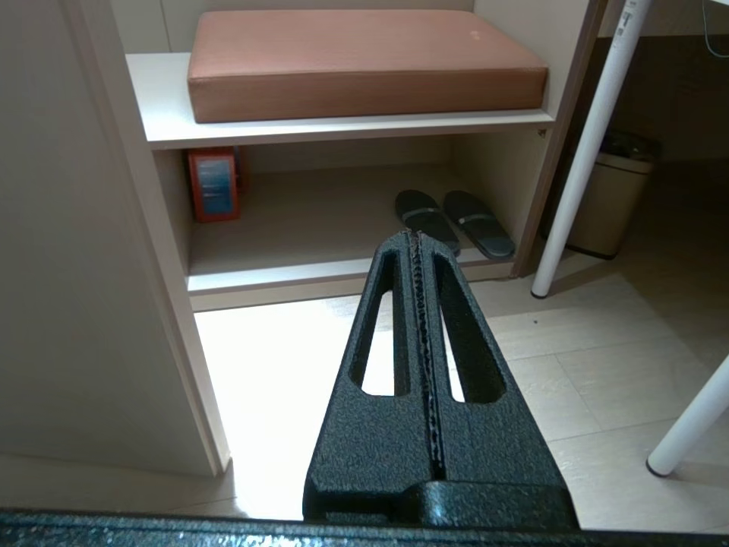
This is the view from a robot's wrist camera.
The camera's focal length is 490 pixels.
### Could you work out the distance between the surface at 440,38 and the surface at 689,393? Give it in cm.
around 91.6 centimetres

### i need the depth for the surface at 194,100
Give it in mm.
around 891 millimetres

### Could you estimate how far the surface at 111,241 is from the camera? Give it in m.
around 0.516 metres

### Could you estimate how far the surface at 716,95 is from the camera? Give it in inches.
around 67.2 inches

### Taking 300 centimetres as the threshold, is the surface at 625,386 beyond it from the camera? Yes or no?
no

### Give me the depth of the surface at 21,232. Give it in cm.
around 51.9 centimetres

